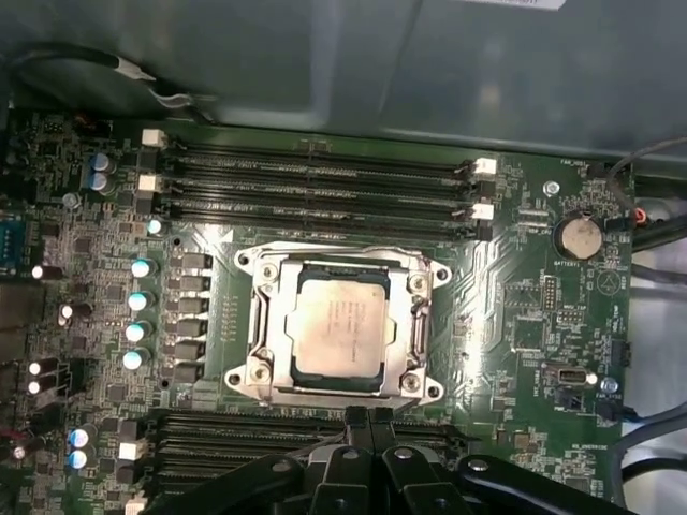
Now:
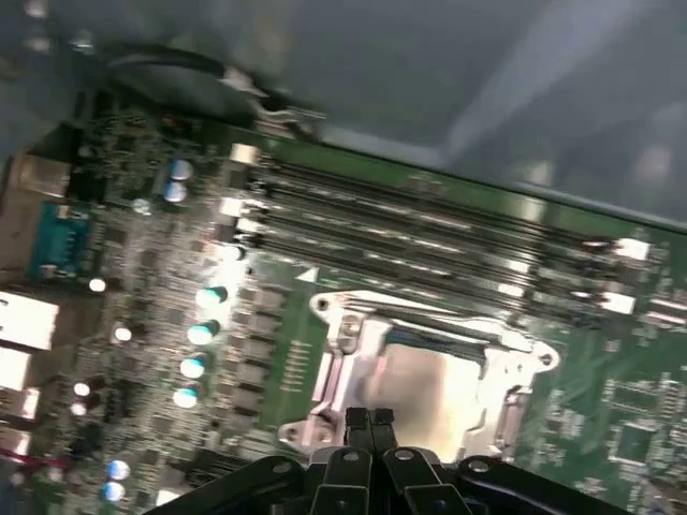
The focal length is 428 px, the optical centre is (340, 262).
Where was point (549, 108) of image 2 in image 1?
[356, 43]
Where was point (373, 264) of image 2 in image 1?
[281, 217]
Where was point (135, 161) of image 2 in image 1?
[59, 162]
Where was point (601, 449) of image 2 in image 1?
[503, 343]
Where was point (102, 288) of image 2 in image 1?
[40, 274]
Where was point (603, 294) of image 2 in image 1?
[471, 207]
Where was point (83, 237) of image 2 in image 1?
[19, 236]
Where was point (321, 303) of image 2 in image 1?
[242, 258]
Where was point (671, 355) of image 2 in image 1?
[543, 254]
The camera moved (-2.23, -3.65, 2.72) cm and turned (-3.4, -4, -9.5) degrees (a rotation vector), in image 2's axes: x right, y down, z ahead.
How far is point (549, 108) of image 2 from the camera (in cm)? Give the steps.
Match in image 1: (356, 43)
Lens distortion: small
With the camera's turn undone = (356, 43) rotated by (3.4, 4, 9.5) degrees = (427, 17)
Shift in x = 427 - 549 = -122 px
Pixels from centre = 427 - 340 = 87 px
Depth = (focal length * move right - pixels from centre * move ahead) / shift = (428 * (-2.23) - 87 * 2.72) / (-122) = (-954.44 - 236.64) / (-122) = -1191.08 / (-122) = 9.8 cm
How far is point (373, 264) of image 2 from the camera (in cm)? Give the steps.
Match in image 1: (281, 217)
Lens distortion: small
With the camera's turn undone = (281, 217) rotated by (3.4, 4, 9.5) degrees = (321, 185)
Shift in y = 185 - 264 = -79 px
Pixels from centre = 185 - 262 = -77 px
Depth = (focal length * move down - pixels from centre * move ahead) / shift = (428 * (-3.65) - (-77) * 2.72) / (-79) = (-1562.2 - (-209.44)) / (-79) = -1352.76 / (-79) = 17.1 cm
